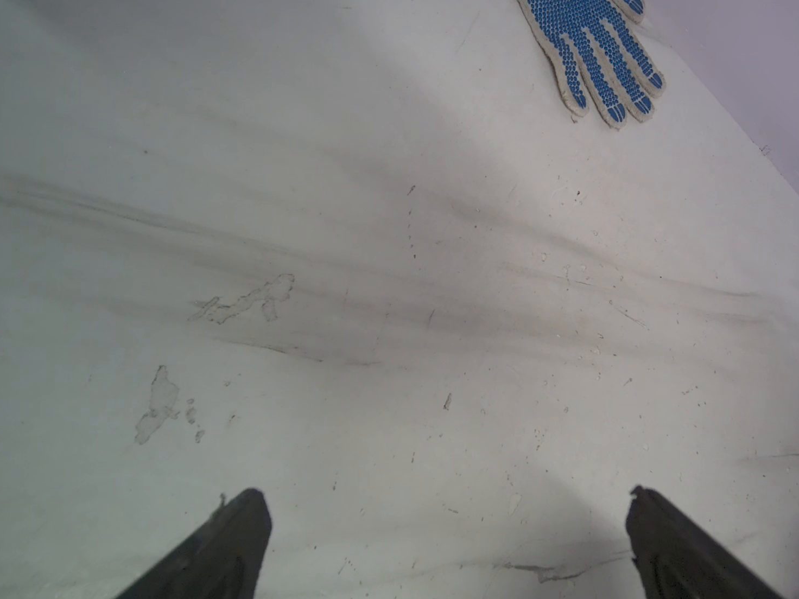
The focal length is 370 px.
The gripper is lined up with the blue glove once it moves 103 mm right and 146 mm up.
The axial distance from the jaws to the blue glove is 309 mm.
